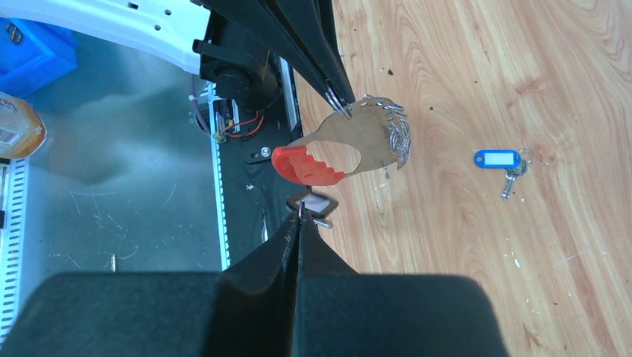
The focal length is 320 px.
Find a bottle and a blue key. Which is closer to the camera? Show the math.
Bottle: at (22, 129), depth ≈ 49.4 cm
Blue key: at (490, 159), depth ≈ 37.0 cm
Comparison: 37.0 < 49.4
Closer: blue key
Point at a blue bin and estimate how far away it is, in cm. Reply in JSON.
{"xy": [38, 59], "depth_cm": 50.0}
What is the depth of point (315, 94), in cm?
44.3
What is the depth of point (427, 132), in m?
0.397
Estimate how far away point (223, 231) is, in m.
0.425
